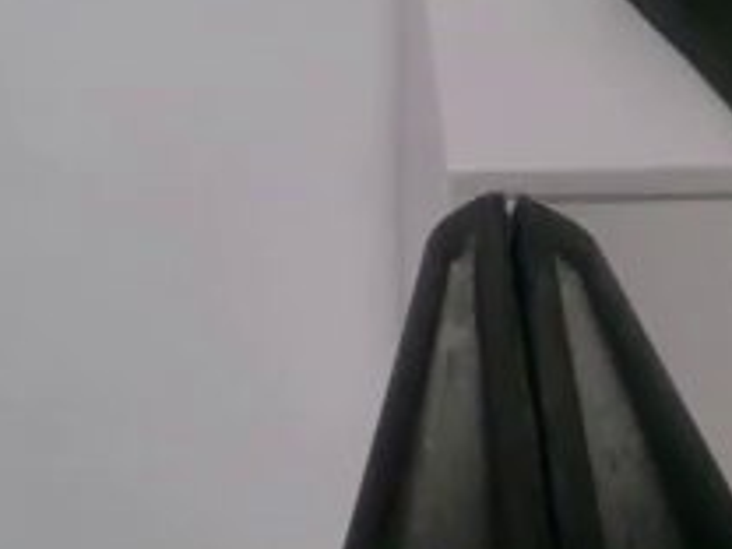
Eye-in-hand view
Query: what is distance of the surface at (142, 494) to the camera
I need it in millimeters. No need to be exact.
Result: 761
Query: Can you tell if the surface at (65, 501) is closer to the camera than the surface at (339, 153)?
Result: No
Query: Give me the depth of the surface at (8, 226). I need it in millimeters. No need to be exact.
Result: 633
